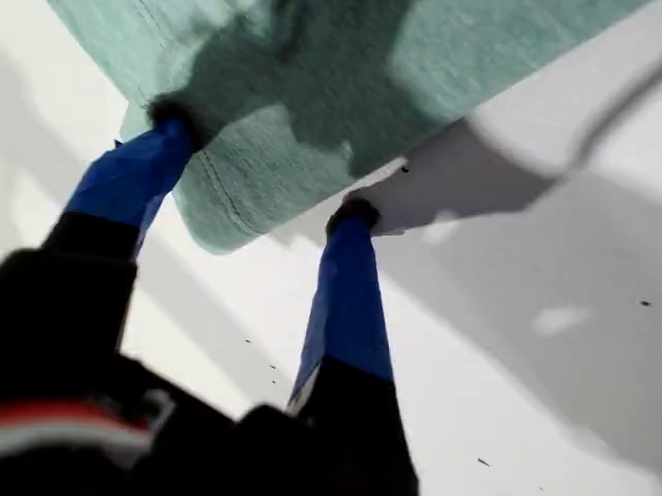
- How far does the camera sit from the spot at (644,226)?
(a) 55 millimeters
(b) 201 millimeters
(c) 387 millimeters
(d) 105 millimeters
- (d)
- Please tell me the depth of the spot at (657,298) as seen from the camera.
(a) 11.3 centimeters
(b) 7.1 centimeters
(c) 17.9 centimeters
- (a)
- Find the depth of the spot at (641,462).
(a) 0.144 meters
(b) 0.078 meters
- (a)
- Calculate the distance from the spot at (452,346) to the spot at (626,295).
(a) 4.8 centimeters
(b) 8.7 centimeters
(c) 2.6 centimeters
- (a)
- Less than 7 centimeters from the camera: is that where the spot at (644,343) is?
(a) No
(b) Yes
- (a)
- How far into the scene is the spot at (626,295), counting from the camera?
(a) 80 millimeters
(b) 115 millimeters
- (b)
